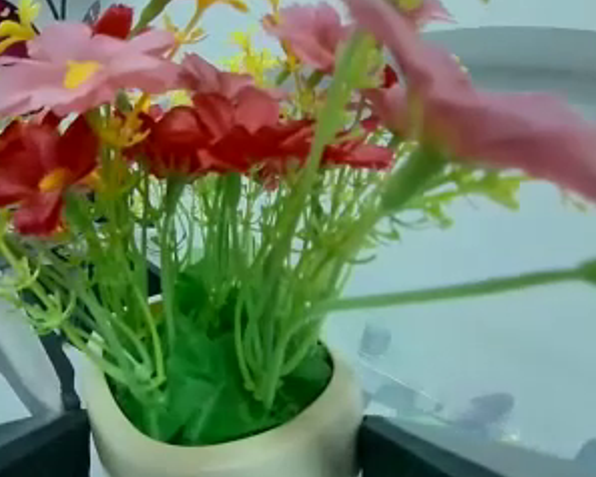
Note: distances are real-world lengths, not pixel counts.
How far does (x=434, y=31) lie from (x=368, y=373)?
2.484ft

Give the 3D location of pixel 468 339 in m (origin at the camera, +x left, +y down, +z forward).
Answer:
(-0.382, 0.211, 0.630)

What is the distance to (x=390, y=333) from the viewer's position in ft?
2.398

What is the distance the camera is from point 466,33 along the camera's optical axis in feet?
1.704

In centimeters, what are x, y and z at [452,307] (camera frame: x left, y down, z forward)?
(-34.8, 14.6, 65.8)

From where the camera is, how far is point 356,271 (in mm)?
804

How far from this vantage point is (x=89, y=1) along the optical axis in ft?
6.483

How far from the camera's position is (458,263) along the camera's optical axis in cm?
65.9

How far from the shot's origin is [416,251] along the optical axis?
0.715 metres

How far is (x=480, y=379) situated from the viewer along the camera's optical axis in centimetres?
60.2

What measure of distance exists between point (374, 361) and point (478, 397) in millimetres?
253

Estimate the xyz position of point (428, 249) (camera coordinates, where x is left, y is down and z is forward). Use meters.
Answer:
(-0.301, 0.022, 0.700)

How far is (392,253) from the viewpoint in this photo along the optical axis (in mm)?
750

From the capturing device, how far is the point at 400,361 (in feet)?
2.337

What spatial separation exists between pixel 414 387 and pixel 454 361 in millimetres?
117
